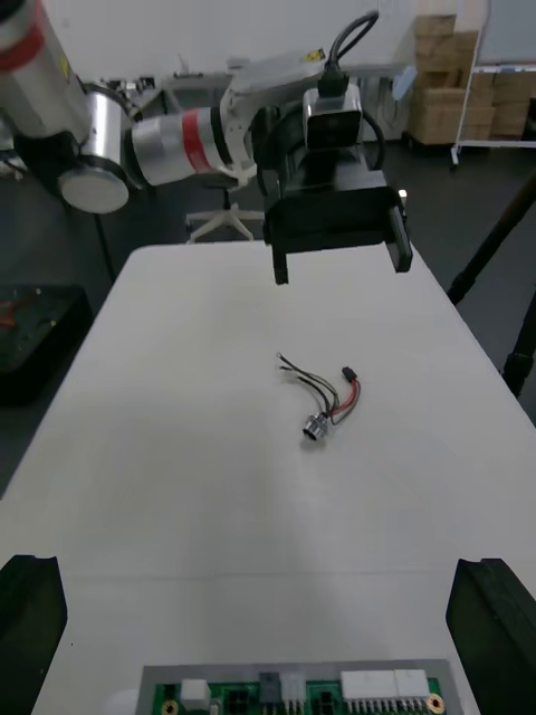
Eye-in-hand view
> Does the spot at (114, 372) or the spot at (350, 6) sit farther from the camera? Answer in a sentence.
The spot at (350, 6), it's more distant.
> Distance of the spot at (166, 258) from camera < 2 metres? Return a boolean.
True
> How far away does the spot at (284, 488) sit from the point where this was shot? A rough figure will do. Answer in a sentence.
It's about 0.55 metres away.
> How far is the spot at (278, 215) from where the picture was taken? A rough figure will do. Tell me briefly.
0.38 metres or so.
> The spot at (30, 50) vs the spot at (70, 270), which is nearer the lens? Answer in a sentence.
The spot at (30, 50) is nearer the lens.
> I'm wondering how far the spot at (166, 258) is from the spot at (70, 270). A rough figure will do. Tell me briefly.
Straight line: 1.91 metres.
